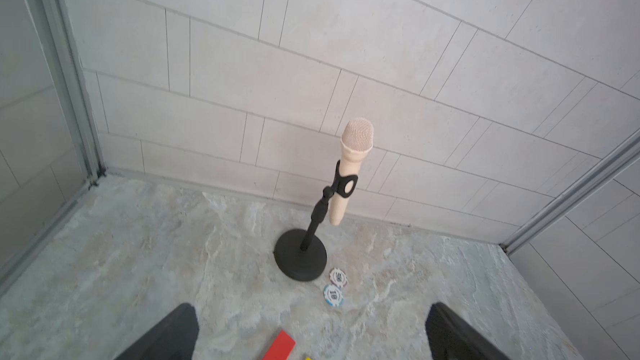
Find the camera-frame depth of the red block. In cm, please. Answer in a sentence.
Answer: The red block lies at roughly 35.0cm from the camera.
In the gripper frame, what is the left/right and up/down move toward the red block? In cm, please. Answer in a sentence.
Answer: In the plane normal to the approach direction, the tool must move to align with the red block by 5.3cm to the left and 29.2cm down.
